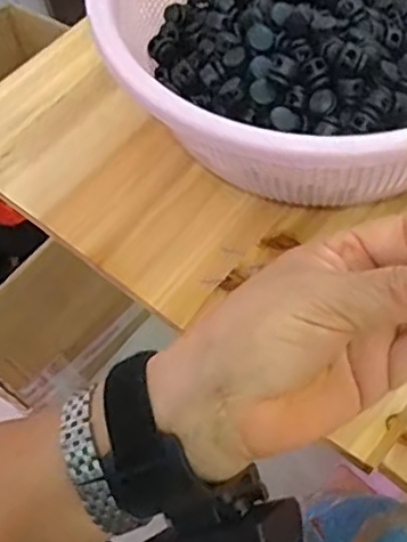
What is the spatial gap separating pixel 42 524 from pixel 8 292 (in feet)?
2.126

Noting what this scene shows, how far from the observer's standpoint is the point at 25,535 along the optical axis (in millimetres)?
276

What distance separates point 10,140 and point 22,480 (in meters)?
0.287

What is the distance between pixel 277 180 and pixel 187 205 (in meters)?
0.085

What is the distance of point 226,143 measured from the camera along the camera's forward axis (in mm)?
340

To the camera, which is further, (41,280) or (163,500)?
(41,280)

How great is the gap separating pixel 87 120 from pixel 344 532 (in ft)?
1.367

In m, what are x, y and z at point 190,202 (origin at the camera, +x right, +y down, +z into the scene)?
(-0.007, -0.045, 0.447)

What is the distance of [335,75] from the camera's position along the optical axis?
0.387m

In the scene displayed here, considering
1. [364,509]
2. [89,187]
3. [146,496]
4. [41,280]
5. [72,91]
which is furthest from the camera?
[41,280]

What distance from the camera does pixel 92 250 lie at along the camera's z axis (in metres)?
0.437

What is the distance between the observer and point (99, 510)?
0.853ft

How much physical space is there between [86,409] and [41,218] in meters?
0.215

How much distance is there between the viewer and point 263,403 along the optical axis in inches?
9.54

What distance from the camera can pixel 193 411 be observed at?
0.245m

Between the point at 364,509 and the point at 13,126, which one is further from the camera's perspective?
the point at 364,509

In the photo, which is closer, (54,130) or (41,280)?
(54,130)

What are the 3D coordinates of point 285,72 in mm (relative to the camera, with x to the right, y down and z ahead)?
(50, -117, 397)

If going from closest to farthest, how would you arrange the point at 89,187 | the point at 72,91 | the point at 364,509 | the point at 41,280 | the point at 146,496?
1. the point at 146,496
2. the point at 89,187
3. the point at 72,91
4. the point at 364,509
5. the point at 41,280

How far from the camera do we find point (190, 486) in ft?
0.836

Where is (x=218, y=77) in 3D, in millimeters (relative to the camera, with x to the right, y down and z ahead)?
(10, -121, 424)

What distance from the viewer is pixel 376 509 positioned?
0.595 m

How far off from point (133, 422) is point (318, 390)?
0.241 feet
